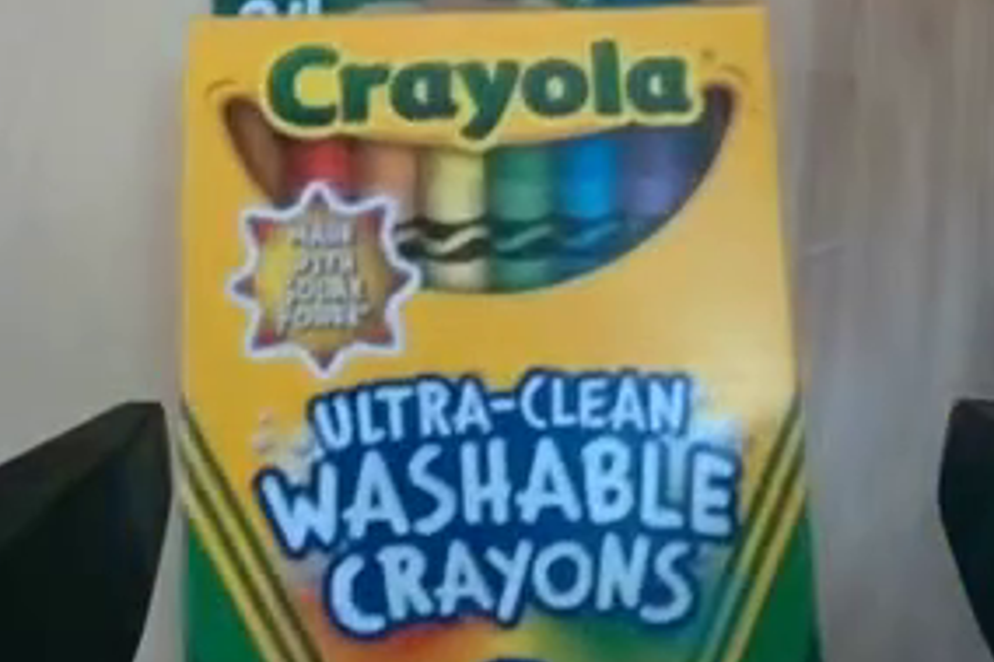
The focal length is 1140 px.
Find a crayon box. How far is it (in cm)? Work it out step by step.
Location: (505, 653)
Edge pixels: (182, 443), (797, 412)
Span in pixels = √((797 - 182)² + (443 - 412)²) = 616 px
Real span ≈ 6.1 cm
Depth = focal length × real span / span in pixels = 1140 × 6.1 / 616 = 11.3 cm
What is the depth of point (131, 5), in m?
0.160
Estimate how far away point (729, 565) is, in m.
0.109
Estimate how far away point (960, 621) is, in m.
0.152
